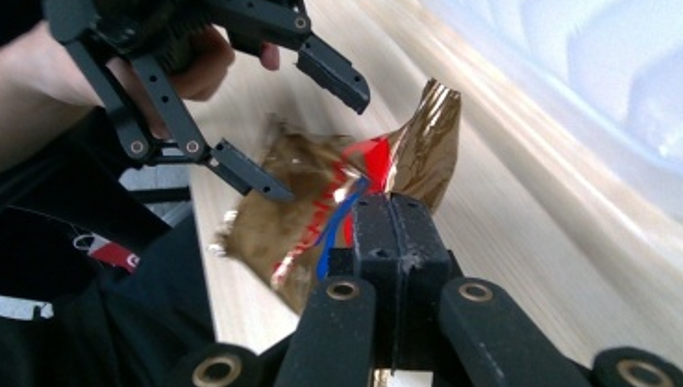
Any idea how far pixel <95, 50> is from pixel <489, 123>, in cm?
18.6
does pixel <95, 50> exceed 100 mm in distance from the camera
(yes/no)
Yes
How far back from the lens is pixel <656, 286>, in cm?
13.6
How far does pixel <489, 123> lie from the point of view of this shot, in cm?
19.9
